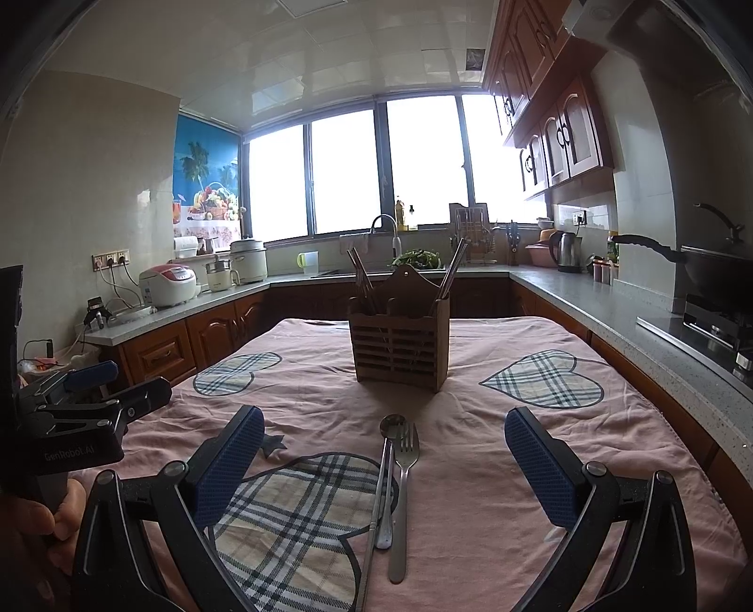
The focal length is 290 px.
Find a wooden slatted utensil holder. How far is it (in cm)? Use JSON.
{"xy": [404, 347], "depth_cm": 43.0}
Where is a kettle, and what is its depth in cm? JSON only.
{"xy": [563, 243], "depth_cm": 133.5}
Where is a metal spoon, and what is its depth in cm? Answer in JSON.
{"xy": [390, 426], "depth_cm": 33.0}
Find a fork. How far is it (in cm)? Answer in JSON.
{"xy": [406, 445], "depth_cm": 30.3}
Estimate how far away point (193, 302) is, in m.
1.249
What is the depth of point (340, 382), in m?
0.473
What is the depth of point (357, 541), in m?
0.186
